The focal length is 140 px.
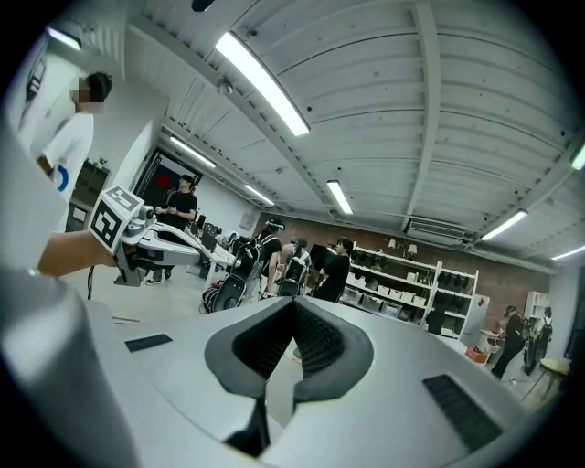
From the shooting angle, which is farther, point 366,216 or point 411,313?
point 366,216

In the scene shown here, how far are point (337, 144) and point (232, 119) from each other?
1.856 metres

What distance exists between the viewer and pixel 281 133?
2.048 metres

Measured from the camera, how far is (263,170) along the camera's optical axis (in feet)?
11.584

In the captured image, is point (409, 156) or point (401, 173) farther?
point (401, 173)

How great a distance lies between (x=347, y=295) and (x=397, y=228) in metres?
2.382

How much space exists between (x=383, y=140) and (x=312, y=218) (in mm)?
3699

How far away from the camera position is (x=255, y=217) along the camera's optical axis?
19.948ft

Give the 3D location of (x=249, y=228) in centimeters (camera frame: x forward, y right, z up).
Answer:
(589.3, -188.0, 9.5)

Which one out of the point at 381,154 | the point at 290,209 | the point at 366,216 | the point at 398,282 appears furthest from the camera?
the point at 290,209

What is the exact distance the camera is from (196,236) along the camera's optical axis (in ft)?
9.843

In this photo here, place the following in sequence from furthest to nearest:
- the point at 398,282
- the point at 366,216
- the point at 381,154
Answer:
1. the point at 366,216
2. the point at 398,282
3. the point at 381,154

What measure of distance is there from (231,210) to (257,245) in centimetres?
459.6

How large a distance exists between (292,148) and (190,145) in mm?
2839

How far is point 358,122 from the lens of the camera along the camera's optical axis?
1371 millimetres

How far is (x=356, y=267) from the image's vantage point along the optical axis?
10.547 ft

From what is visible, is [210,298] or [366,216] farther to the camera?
[366,216]

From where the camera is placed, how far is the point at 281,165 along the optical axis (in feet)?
9.891

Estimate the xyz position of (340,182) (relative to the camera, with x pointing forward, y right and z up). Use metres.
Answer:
(2.812, 1.020, 1.032)

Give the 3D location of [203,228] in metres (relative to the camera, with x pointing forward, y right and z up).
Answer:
(3.262, -2.347, 0.057)

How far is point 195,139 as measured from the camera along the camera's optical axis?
268.4 centimetres

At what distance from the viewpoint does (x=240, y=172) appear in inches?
154.45

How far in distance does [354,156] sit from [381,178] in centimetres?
68.6
